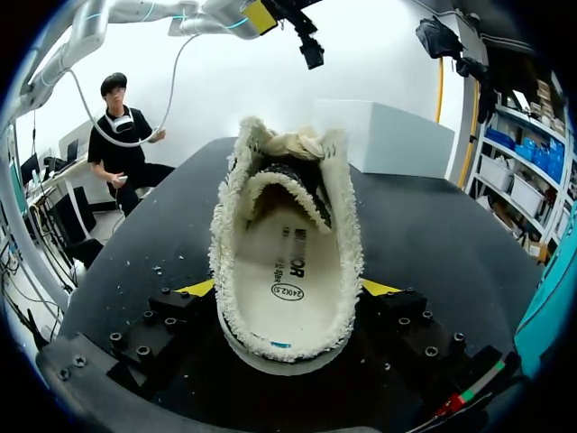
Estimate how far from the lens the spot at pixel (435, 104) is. 35.1 inches.
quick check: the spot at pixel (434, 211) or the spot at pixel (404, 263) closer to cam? The spot at pixel (404, 263).
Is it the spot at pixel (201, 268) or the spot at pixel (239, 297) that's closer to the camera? The spot at pixel (239, 297).
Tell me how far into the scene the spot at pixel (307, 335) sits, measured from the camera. 2.8 inches.
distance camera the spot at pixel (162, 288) 4.4 inches.
